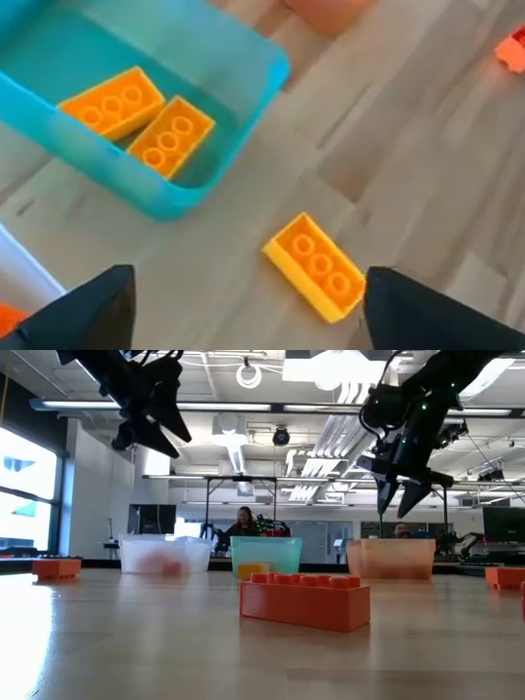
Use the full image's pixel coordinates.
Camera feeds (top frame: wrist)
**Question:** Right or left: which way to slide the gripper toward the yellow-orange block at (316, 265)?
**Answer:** right

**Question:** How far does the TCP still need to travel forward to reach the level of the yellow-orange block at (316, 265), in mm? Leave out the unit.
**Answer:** 199

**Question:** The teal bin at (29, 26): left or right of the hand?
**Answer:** left

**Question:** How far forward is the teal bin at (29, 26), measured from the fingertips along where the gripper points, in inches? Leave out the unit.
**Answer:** 11.4

